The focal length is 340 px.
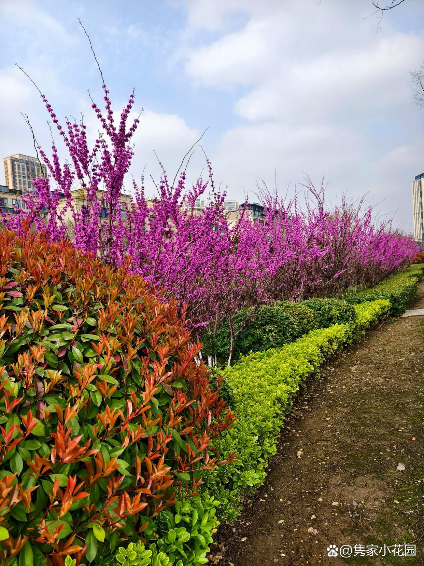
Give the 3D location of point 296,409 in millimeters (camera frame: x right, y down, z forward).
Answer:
(974, 1464, 3967)

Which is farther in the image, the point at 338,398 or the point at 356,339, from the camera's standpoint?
the point at 356,339

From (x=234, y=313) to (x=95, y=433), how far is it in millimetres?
4558

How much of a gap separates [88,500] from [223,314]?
4.40m

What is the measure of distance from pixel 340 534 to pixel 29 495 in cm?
206

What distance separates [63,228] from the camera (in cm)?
400

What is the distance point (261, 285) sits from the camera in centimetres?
646

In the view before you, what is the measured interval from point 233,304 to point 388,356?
2.50 meters

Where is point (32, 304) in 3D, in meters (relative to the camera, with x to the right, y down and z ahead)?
(-0.83, 0.10, 1.58)

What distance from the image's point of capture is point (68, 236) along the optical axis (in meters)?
4.30

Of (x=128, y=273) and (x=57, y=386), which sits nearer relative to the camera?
(x=57, y=386)

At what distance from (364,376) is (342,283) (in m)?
5.39

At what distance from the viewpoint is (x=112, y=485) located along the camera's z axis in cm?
115

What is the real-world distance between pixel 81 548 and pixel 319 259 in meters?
8.04

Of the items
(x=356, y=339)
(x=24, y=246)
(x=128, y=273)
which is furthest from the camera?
(x=356, y=339)

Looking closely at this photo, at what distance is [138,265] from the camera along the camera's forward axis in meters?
4.30

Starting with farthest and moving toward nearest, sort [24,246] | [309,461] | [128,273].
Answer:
[309,461] > [128,273] > [24,246]

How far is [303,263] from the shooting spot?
7.80 m

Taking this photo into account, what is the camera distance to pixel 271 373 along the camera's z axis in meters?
3.86

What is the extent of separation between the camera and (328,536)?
7.17 feet

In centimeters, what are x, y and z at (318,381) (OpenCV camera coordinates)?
(145, 135, 468)

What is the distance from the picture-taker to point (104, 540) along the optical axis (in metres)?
1.28

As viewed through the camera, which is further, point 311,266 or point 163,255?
point 311,266
